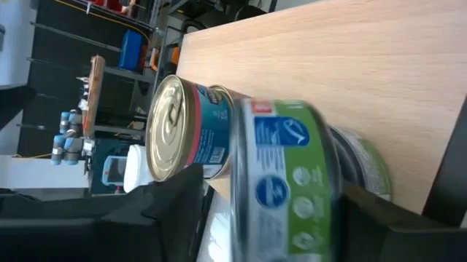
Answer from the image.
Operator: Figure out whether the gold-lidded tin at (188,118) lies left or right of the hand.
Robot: left
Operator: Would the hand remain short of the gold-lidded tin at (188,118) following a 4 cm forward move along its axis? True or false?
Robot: true
